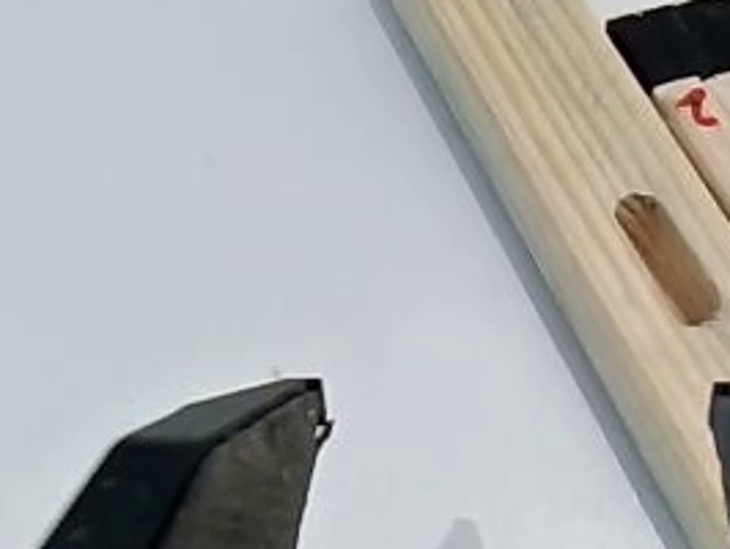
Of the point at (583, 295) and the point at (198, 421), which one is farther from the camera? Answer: The point at (583, 295)
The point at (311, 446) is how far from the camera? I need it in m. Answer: 0.101 m
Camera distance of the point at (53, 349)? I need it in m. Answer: 0.179 m
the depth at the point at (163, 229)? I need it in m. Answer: 0.192 m
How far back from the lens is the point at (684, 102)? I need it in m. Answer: 0.177 m
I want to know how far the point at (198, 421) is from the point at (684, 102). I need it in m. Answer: 0.136 m
